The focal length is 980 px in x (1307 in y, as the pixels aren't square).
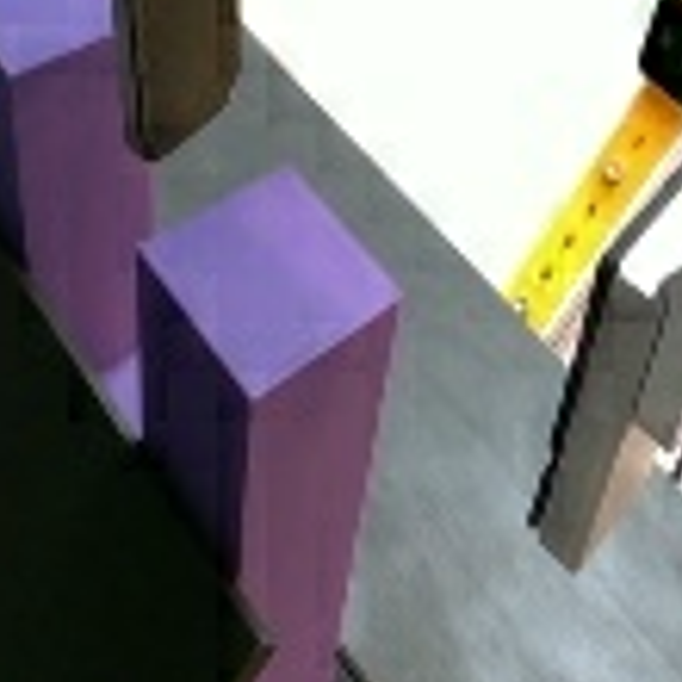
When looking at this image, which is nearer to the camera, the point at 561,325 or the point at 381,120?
the point at 561,325

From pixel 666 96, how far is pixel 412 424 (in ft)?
0.768

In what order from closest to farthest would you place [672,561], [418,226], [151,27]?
[151,27]
[672,561]
[418,226]

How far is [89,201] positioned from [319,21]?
51.7 centimetres

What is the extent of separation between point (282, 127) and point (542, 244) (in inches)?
6.48

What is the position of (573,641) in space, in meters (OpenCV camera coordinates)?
(0.100, 0.097, 0.414)

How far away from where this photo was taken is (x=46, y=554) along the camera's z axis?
0.169 meters

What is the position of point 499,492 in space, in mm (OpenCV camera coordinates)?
(74, 54, 456)

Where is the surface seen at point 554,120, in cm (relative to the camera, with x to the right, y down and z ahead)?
(14.0, -10.7, 65.7)

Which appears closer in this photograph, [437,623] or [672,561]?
[437,623]

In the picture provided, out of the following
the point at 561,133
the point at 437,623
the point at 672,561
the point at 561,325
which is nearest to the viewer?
the point at 437,623

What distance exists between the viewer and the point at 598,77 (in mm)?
650

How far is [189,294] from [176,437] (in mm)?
22

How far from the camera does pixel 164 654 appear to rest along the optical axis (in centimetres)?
15.6

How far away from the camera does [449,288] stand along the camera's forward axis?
534 millimetres

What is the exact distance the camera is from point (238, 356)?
0.141 meters

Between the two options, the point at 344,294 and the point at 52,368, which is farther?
the point at 52,368

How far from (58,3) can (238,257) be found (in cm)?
6.1

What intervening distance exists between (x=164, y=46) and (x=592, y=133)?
545 mm

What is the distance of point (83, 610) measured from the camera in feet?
0.537

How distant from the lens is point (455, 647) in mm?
401

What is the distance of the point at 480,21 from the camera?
26.12 inches

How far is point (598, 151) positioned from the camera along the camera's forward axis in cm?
59.8
